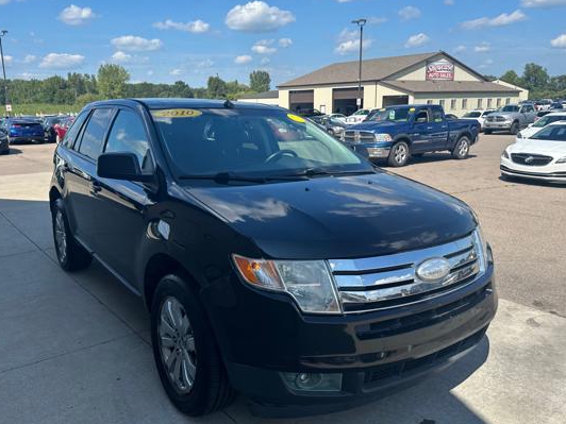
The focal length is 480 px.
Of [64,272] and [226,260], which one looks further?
[64,272]

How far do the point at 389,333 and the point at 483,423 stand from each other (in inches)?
43.6

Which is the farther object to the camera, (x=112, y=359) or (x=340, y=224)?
(x=112, y=359)

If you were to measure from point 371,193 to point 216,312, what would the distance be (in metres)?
1.23

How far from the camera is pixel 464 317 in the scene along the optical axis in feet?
8.48

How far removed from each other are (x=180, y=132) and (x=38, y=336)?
80.0 inches

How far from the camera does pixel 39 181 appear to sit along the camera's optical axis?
12.5 m

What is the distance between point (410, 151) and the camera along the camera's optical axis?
619 inches

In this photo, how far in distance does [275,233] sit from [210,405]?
3.39ft

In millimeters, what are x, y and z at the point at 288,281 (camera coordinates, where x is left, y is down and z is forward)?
(-26, 319, 2216)

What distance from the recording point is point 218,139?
3.48 m

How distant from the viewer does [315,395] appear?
227cm

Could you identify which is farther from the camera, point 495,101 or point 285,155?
point 495,101

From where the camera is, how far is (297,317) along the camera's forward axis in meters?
2.18

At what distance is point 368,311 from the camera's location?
7.34 feet

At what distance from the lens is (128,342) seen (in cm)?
368

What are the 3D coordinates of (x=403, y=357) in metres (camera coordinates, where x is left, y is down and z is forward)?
(-0.58, 0.70, 2.34)

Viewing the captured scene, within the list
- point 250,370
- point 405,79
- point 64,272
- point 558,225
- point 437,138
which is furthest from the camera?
point 405,79

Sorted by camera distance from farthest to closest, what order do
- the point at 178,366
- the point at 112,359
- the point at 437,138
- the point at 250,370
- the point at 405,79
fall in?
the point at 405,79
the point at 437,138
the point at 112,359
the point at 178,366
the point at 250,370

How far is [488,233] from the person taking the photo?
715 cm

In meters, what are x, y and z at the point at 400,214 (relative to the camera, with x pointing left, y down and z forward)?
(-0.63, 0.01, 2.62)

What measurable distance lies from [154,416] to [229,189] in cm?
141

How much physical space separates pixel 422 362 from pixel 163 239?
5.20 ft
